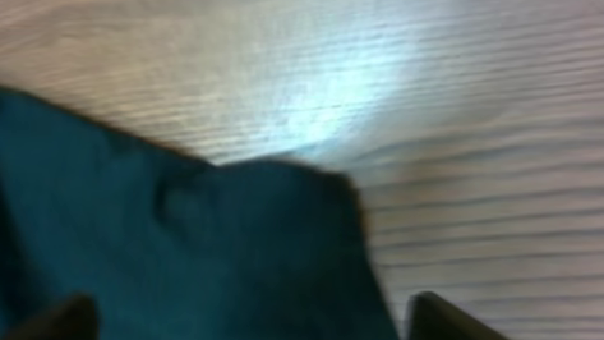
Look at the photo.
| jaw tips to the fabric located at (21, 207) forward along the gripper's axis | 14.4cm |
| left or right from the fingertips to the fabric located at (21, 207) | Left |
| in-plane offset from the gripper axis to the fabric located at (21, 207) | 14.2cm to the left / 6.0cm down |
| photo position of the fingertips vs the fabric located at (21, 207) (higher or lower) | Lower |
